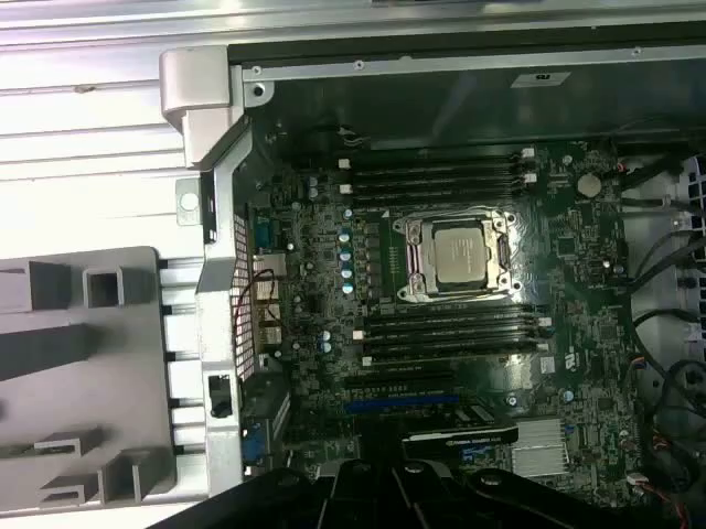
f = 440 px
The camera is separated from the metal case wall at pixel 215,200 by 22.3 centimeters.
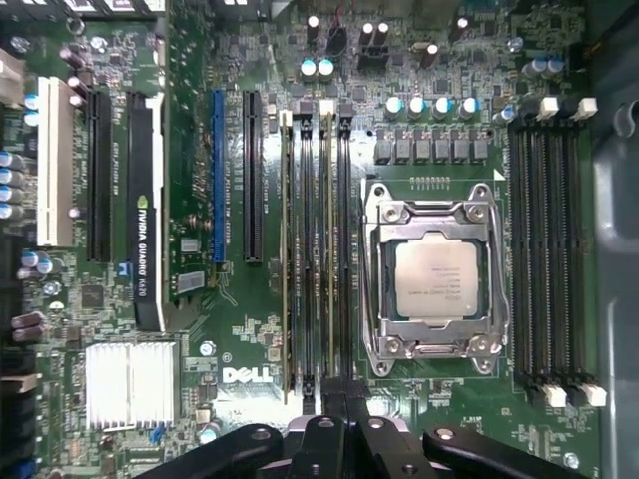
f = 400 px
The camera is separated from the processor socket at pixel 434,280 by 20.6 centimeters.
